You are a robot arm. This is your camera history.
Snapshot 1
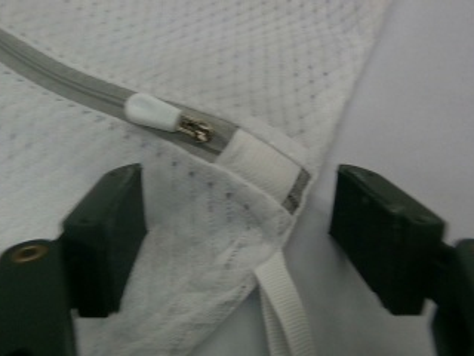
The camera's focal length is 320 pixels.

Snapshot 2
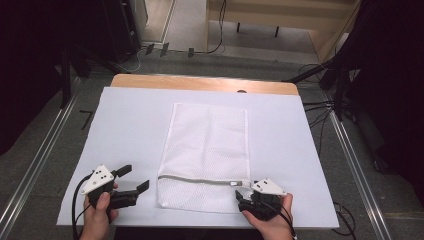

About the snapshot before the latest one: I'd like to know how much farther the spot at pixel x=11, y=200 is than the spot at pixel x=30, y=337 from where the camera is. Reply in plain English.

Seen from the camera, the spot at pixel x=11, y=200 lies further off than the spot at pixel x=30, y=337 by about 0.054 metres.

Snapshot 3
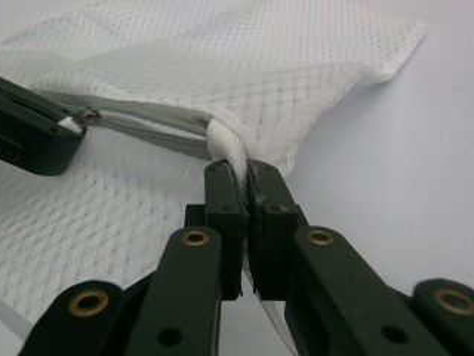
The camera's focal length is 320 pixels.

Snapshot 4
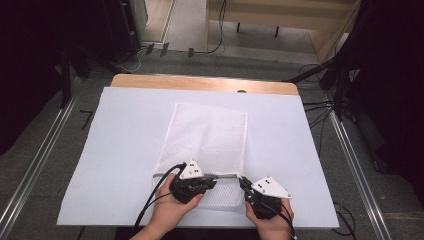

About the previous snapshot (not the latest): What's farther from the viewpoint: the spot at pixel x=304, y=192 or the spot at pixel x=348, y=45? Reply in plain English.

For the spot at pixel x=304, y=192 versus the spot at pixel x=348, y=45, the deeper object is the spot at pixel x=348, y=45.

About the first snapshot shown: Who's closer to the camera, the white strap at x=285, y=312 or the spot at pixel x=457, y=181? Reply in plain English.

In the depth comparison of the white strap at x=285, y=312 and the spot at pixel x=457, y=181, the closer one is the white strap at x=285, y=312.

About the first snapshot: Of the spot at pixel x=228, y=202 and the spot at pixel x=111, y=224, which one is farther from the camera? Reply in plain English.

When the spot at pixel x=111, y=224 and the spot at pixel x=228, y=202 are compared by camera distance, the farther is the spot at pixel x=228, y=202.

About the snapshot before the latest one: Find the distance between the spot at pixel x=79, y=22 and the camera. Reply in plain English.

The distance between the lens and the spot at pixel x=79, y=22 is 0.284 metres.

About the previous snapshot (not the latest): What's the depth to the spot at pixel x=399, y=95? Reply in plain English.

The camera is separated from the spot at pixel x=399, y=95 by 0.234 metres.

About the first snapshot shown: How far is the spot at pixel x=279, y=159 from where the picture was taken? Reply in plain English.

Seen from the camera, the spot at pixel x=279, y=159 lies at a depth of 0.097 metres.

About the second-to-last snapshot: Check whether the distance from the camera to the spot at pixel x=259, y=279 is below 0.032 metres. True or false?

false

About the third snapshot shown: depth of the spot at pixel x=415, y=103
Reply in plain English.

Measured from the camera, the spot at pixel x=415, y=103 is 0.229 metres away.

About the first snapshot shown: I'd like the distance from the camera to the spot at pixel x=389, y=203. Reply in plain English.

From the look of it, the spot at pixel x=389, y=203 is 0.071 metres from the camera.

